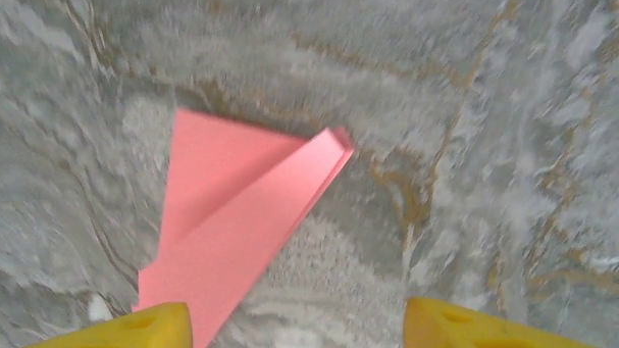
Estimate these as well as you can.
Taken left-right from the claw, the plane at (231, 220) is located 28 mm to the left.
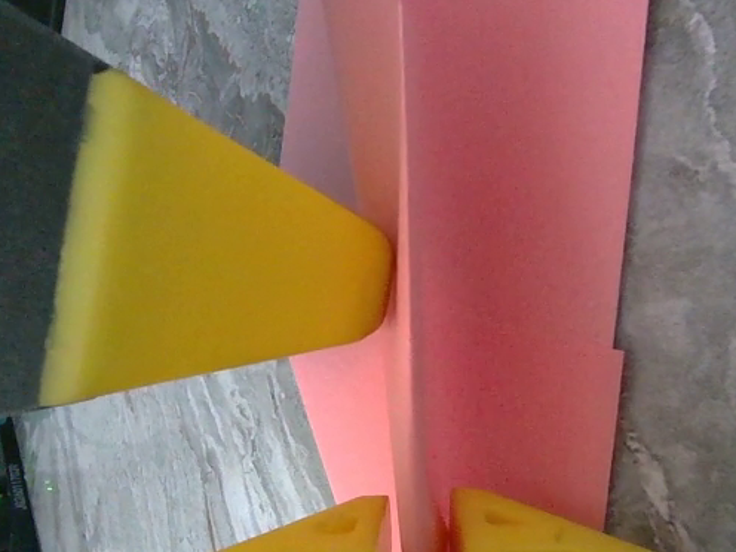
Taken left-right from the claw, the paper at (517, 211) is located 15 mm to the right.
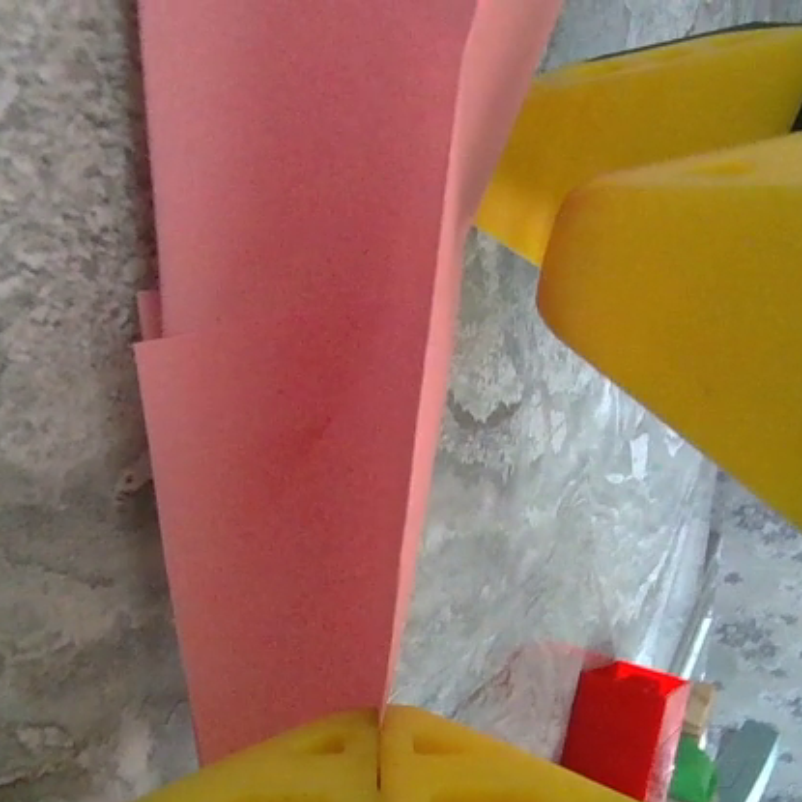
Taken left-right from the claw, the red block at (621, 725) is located 91 mm to the right.
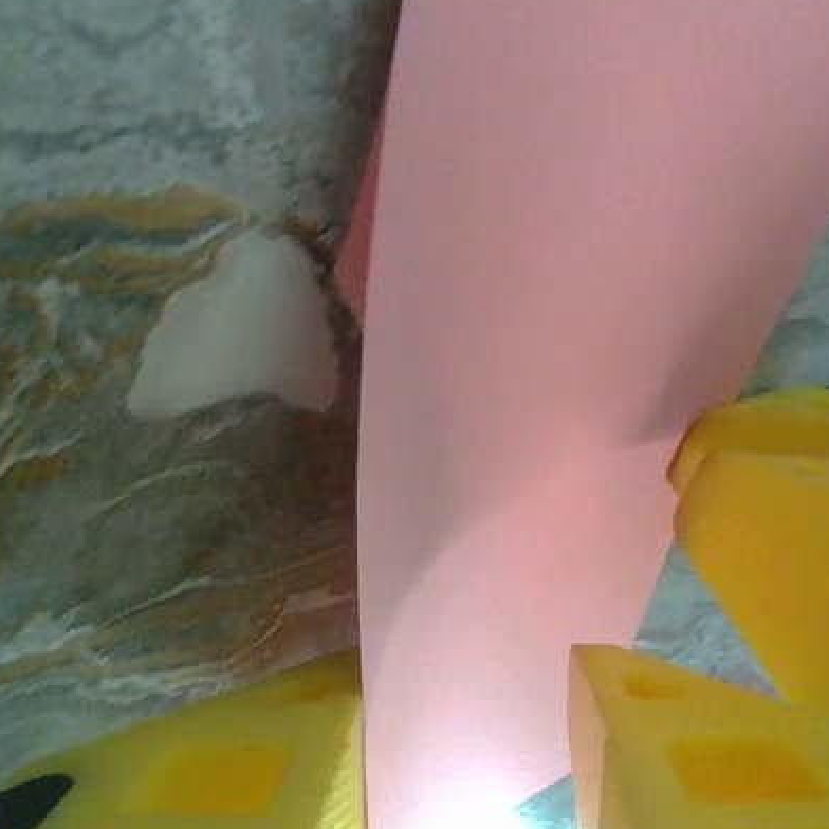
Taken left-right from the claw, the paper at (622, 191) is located 18 mm to the right.
